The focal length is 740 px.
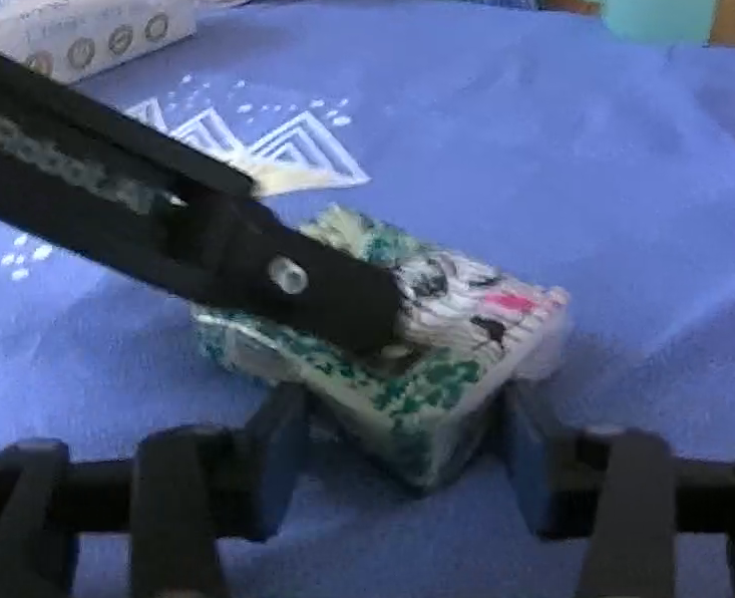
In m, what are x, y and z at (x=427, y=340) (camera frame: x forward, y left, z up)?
(0.138, -0.011, -0.008)

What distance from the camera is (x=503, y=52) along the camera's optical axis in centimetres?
38.1

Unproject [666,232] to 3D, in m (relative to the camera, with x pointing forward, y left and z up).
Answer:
(0.225, -0.095, 0.020)

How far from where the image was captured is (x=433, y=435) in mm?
130

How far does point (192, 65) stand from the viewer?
0.38 meters

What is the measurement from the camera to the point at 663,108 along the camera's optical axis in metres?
0.31

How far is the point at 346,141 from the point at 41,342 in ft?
0.48

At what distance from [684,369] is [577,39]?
0.951 feet

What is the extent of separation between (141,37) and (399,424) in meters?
0.33

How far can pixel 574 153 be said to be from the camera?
27.5cm

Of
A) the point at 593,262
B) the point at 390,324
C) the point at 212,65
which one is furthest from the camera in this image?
the point at 212,65

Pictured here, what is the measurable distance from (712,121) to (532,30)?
0.16m

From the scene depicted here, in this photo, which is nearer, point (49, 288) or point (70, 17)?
point (49, 288)

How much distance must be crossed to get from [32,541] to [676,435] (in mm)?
134

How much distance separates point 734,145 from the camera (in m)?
0.27

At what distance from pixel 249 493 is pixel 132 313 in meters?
0.12

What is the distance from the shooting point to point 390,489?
0.501ft

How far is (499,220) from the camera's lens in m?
0.24

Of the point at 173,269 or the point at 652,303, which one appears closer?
the point at 173,269

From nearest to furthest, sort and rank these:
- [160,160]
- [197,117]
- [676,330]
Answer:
1. [160,160]
2. [676,330]
3. [197,117]

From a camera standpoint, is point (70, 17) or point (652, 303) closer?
point (652, 303)

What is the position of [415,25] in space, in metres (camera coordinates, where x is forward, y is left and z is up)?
(0.424, -0.028, 0.162)

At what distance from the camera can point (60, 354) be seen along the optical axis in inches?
7.62
